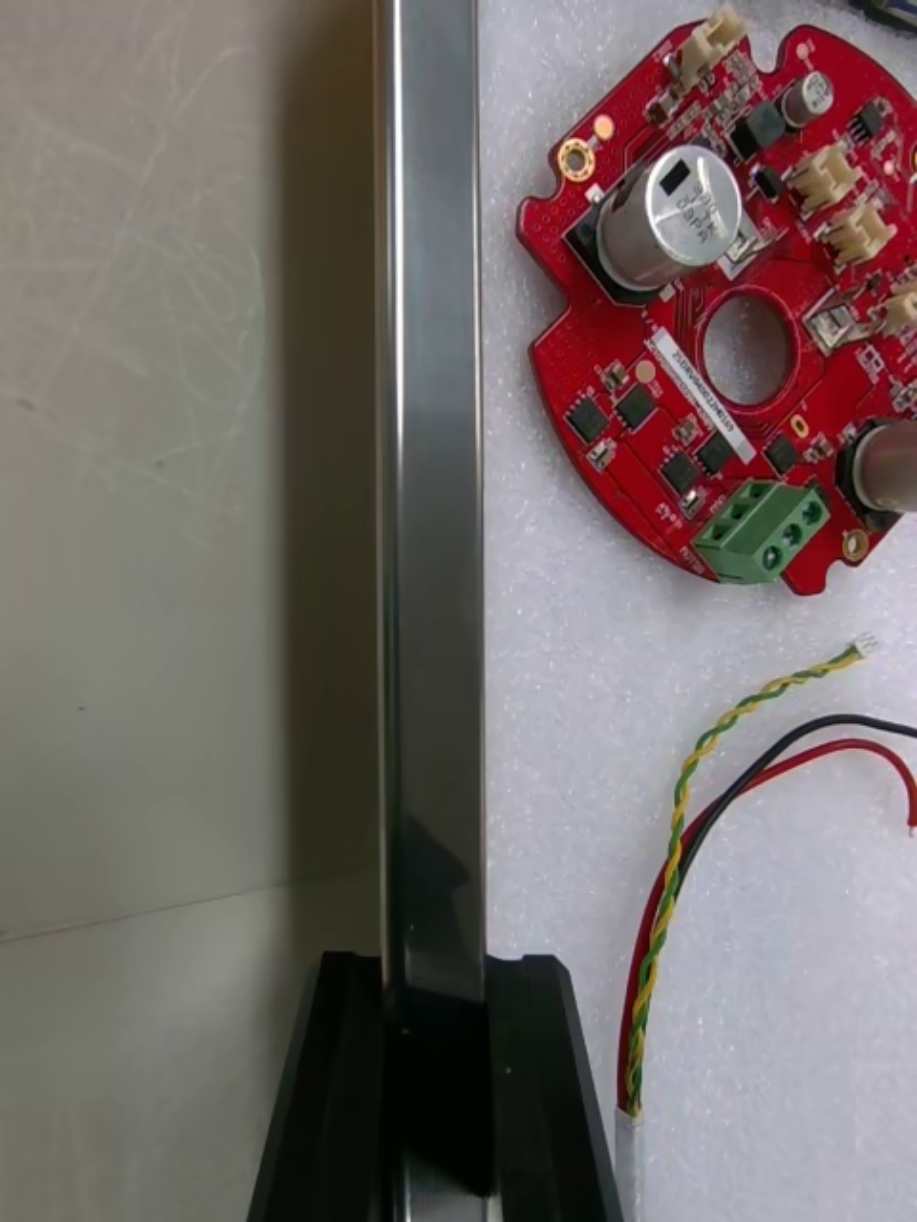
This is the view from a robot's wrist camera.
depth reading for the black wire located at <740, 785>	136 mm.
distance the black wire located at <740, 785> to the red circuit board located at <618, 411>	70 mm.
